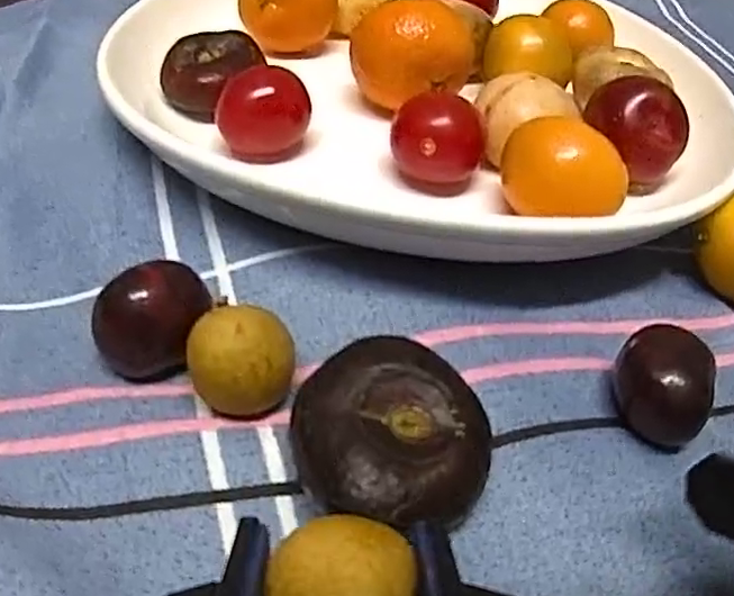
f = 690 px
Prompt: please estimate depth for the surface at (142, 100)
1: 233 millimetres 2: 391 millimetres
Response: 1

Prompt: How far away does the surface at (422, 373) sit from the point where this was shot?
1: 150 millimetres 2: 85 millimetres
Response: 1

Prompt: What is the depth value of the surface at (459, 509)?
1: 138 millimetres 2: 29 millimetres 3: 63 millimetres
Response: 1

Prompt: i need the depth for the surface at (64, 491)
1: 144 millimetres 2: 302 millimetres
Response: 1

